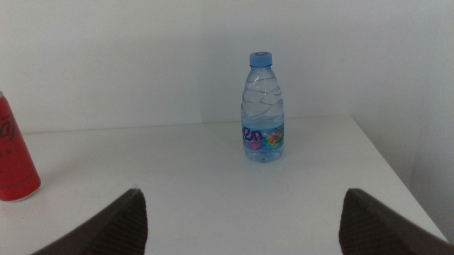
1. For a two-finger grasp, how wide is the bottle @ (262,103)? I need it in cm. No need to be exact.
6
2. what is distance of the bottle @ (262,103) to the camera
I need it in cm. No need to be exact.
46
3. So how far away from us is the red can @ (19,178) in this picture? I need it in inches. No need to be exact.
18
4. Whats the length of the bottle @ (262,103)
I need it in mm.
165
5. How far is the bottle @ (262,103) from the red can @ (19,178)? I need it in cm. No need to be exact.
36
